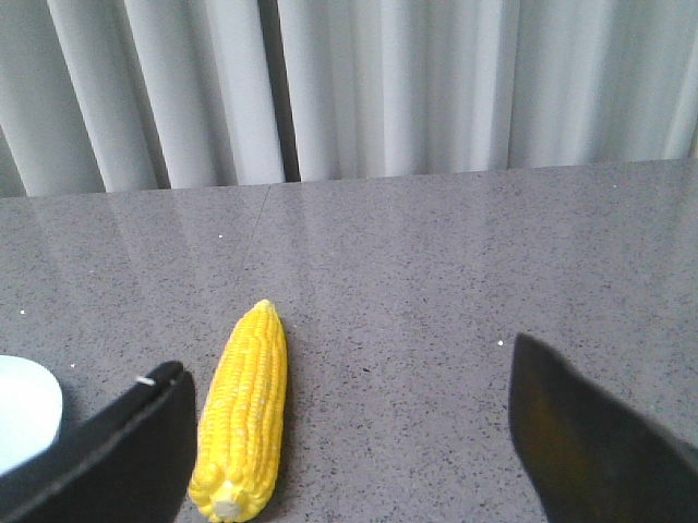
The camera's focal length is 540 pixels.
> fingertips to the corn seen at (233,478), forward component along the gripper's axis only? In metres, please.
0.123 metres
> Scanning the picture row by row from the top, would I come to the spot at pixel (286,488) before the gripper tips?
no
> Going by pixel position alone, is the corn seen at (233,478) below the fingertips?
yes
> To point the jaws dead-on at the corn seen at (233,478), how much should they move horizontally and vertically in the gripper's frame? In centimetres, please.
left: 6.2 centimetres / down: 14.0 centimetres
